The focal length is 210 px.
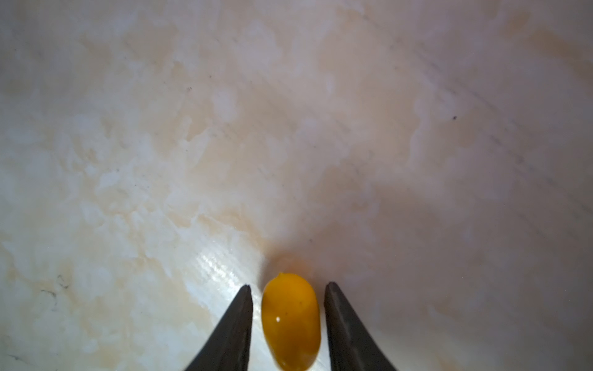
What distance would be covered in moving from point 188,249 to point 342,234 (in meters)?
0.081

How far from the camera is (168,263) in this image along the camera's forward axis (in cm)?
11.3

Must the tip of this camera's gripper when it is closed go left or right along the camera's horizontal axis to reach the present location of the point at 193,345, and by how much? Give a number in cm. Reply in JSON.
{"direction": "left", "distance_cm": 5.1}

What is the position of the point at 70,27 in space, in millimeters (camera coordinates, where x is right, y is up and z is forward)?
(-132, 85, 125)

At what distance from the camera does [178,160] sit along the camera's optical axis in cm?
11.2

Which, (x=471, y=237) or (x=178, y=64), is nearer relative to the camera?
(x=471, y=237)

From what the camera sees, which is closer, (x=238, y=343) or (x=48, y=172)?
(x=238, y=343)

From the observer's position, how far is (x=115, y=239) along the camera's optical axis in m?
0.119

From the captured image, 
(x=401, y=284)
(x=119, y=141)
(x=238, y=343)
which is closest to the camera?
(x=238, y=343)

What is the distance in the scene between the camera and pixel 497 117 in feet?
0.292

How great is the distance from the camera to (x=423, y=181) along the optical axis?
93 mm

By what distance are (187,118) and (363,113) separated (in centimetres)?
9.1

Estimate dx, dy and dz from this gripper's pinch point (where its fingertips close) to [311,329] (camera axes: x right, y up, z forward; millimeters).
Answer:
(8, -6, -11)

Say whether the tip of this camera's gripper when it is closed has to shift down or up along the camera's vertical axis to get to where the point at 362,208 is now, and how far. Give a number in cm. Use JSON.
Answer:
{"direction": "up", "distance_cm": 3.8}

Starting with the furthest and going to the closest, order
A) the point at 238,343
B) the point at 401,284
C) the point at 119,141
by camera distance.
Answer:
the point at 119,141 > the point at 401,284 > the point at 238,343

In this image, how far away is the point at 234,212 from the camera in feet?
0.352

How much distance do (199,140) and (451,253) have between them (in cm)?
13.0

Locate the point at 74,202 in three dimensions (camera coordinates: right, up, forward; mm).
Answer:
(-128, -13, 123)

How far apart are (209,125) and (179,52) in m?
0.041

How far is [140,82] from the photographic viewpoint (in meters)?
0.117

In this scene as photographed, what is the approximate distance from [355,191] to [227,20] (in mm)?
104

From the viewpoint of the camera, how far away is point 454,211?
9.1cm

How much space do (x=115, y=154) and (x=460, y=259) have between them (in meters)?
0.183

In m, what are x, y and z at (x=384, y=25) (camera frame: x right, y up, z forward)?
(0.044, 0.066, 0.096)

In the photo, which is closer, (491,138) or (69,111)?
(491,138)

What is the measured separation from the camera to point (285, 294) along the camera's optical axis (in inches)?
3.37

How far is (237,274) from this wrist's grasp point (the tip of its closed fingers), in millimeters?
30
